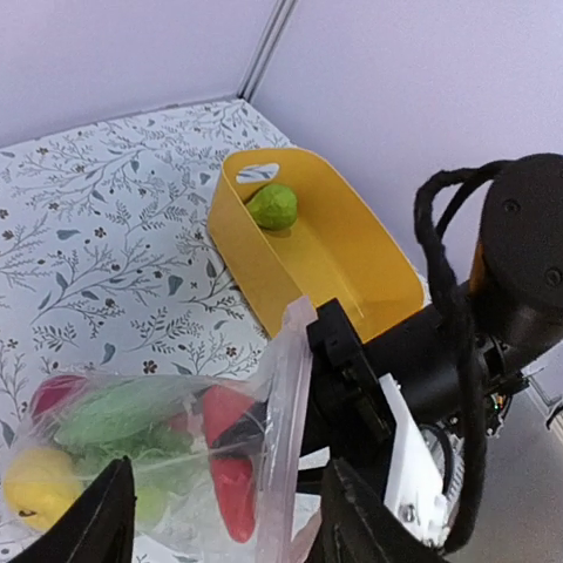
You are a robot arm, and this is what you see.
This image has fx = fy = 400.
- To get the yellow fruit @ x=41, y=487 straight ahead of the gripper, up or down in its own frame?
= down
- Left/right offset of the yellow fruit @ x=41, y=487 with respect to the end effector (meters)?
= left: 0.150
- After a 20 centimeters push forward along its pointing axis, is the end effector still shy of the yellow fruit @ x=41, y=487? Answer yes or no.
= No
